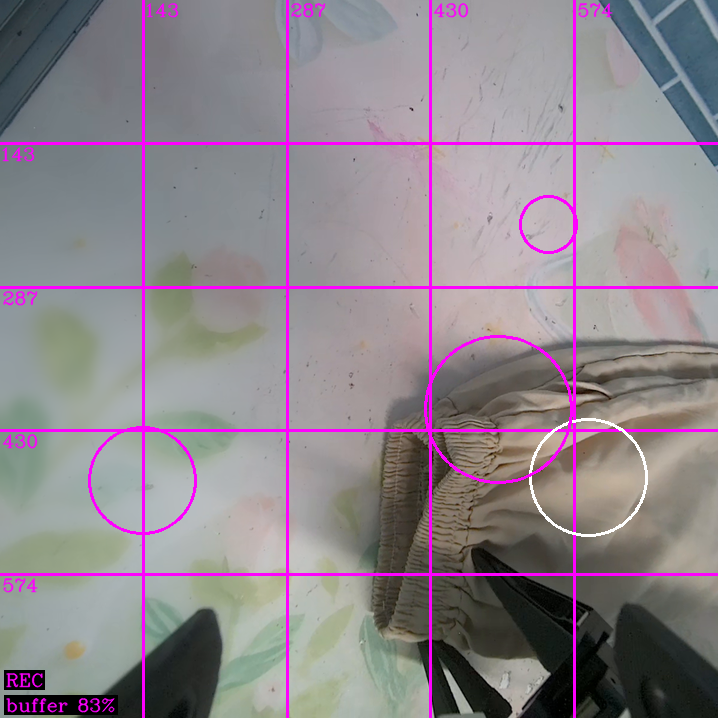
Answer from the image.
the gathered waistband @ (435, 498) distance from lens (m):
0.25
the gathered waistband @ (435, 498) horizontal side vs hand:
right
